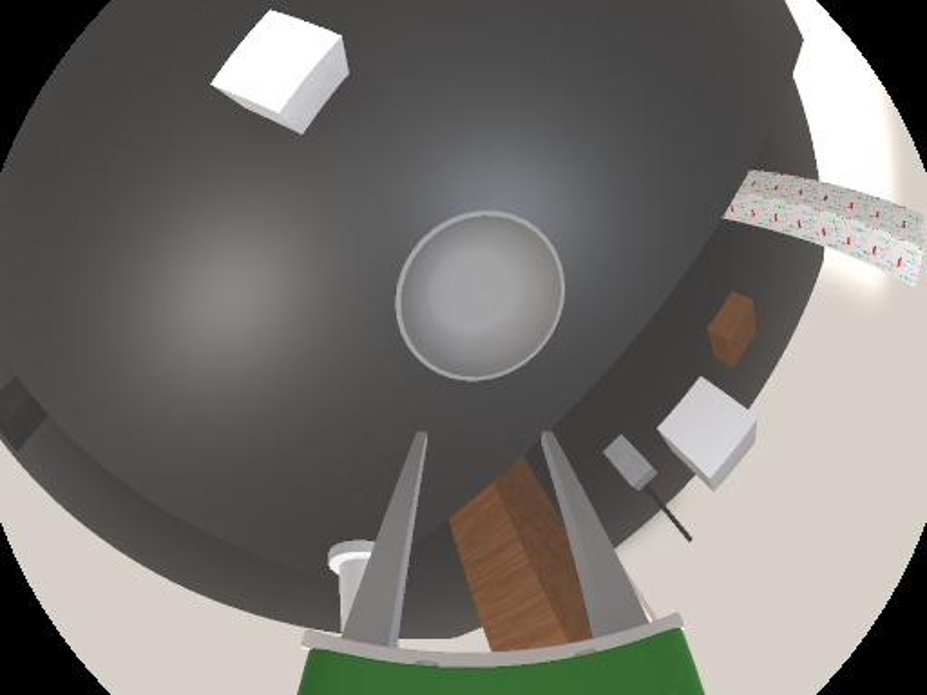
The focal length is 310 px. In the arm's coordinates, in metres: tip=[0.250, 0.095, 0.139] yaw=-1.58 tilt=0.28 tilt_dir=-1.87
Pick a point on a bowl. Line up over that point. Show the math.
Bowl: at (480, 295)
Where the gripper would land: (447, 358)
Error right in the picture: about 0.029 m
Error up in the picture: about 0.038 m
Picture right, in the arm's axes = (cos(yaw), sin(yaw)) = (cos(-1.58), sin(-1.58)) = (-0.009, -1.000)
Picture up, in the arm's axes = (-sin(yaw), cos(yaw)) = (1.000, -0.009)
Move = error right * picture right + error up * picture up = 0.029 * (-0.009, -1.000) + 0.038 * (1.000, -0.009) = (0.038, -0.029) m
Goal = tip + move = (0.250, 0.095) + (0.038, -0.029) = (0.288, 0.066) m
Distance to move = sqrt(0.038^2 + (-0.029)^2) = 0.048 m
Already lined up (within 0.02 m)? 0.048 >= 0.02, so no
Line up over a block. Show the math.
Block: at (285, 71)
Where the gripper would land: (447, 358)
Error right in the picture: about -0.087 m
Error up in the picture: about 0.180 m
Picture right, in the arm's axes = (cos(yaw), sin(yaw)) = (cos(-1.58), sin(-1.58)) = (-0.009, -1.000)
Picture up, in the arm's axes = (-sin(yaw), cos(yaw)) = (1.000, -0.009)
Move = error right * picture right + error up * picture up = -0.087 * (-0.009, -1.000) + 0.180 * (1.000, -0.009) = (0.181, 0.085) m
Goal = tip + move = (0.250, 0.095) + (0.181, 0.085) = (0.431, 0.180) m
Distance to move = sqrt(0.181^2 + 0.085^2) = 0.200 m
Already lined up (within 0.02 m)? 0.200 >= 0.02, so no
